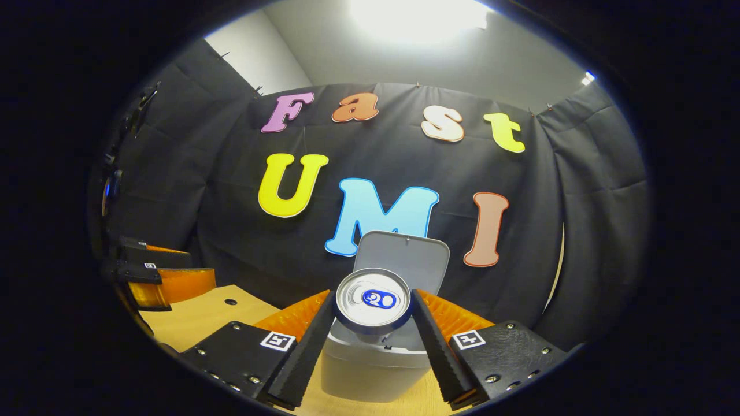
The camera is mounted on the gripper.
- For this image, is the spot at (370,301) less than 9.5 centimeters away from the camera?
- Nope.
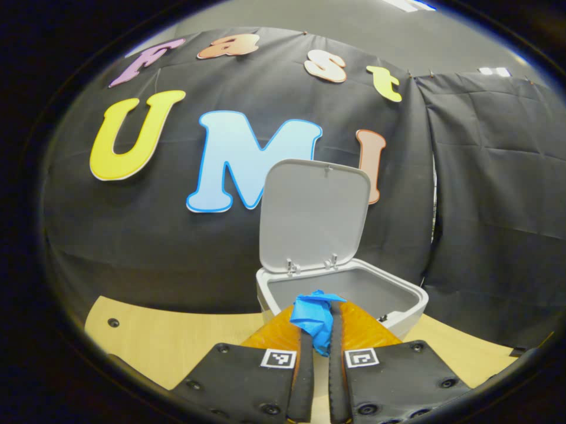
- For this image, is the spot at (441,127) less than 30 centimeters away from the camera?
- Nope.
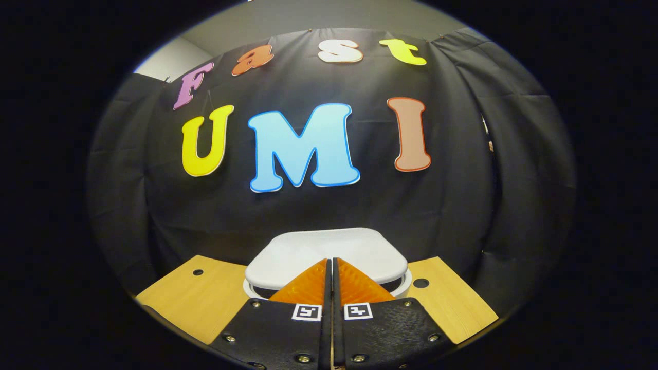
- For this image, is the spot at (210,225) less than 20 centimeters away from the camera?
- Nope.
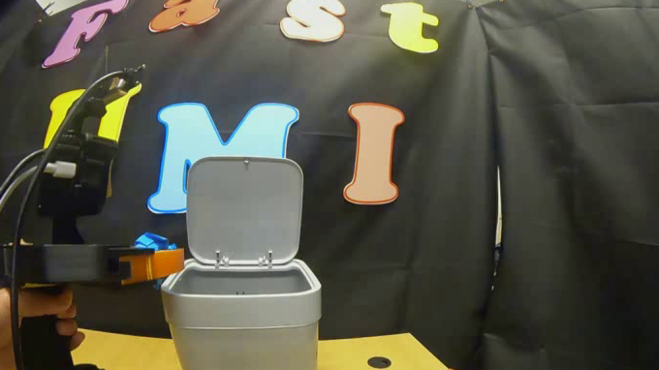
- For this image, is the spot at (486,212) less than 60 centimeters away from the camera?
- Nope.
